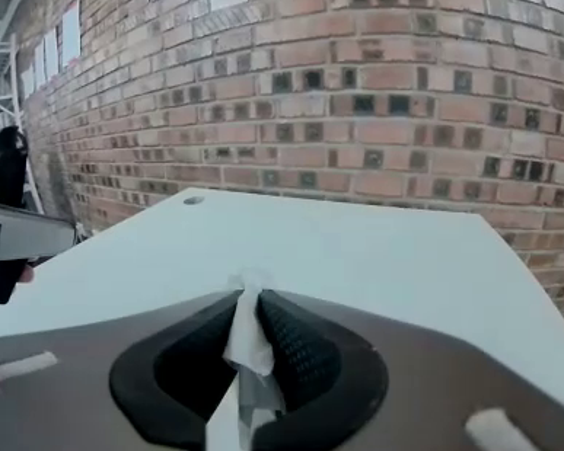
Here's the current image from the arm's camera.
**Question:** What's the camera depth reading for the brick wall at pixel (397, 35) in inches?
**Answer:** 13.1

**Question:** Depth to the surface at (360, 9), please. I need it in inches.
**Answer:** 12.7

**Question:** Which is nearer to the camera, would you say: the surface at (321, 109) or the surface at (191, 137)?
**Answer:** surface at (321, 109)

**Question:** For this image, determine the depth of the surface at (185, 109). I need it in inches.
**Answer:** 21.6

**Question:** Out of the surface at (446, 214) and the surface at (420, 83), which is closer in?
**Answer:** surface at (420, 83)

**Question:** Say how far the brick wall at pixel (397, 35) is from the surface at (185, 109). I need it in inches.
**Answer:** 22.9

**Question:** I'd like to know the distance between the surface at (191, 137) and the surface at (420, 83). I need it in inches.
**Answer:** 24.1

